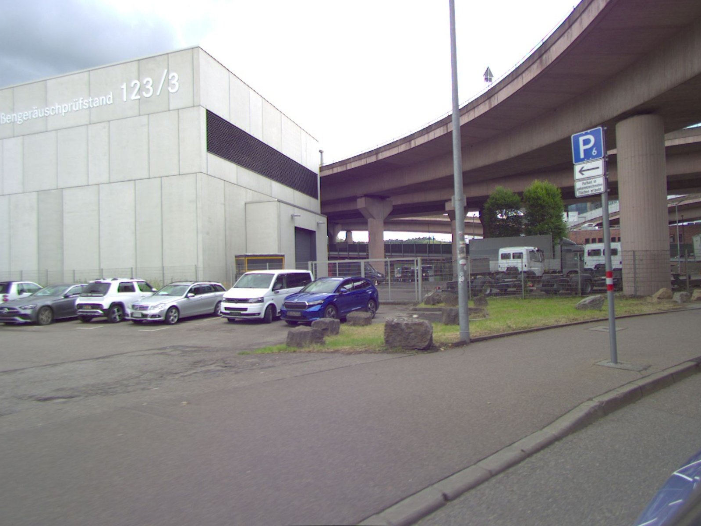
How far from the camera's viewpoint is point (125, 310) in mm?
15374

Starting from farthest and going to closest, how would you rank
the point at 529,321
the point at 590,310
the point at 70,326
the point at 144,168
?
1. the point at 144,168
2. the point at 70,326
3. the point at 590,310
4. the point at 529,321

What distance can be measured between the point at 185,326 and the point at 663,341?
13.1m

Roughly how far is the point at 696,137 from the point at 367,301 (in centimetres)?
4835

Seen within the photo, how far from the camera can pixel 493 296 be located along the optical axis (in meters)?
21.9

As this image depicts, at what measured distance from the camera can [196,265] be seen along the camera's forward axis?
93.5 feet

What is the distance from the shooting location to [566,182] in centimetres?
5769

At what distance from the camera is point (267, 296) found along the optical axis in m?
15.6

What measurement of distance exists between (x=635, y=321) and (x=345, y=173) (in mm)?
44776

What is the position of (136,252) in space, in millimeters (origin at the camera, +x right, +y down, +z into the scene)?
(-14910, -718, 29885)

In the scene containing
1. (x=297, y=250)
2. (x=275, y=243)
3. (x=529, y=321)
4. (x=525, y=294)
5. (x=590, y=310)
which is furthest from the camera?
(x=297, y=250)

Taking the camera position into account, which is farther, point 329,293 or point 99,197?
point 99,197

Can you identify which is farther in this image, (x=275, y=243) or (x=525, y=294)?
(x=275, y=243)

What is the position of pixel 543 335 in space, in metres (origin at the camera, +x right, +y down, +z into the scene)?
(3.67, 1.31, 8.38)

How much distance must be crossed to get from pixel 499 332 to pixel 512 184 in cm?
5834

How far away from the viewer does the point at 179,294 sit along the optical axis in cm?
1612

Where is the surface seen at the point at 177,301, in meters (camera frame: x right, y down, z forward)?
(-6.31, 1.35, 15.65)

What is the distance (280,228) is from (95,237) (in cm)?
1332

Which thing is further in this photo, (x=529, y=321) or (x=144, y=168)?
(x=144, y=168)

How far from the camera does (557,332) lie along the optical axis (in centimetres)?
880

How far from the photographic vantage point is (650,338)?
7991 millimetres

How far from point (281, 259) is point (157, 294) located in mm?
13912

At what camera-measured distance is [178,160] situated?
28966 millimetres
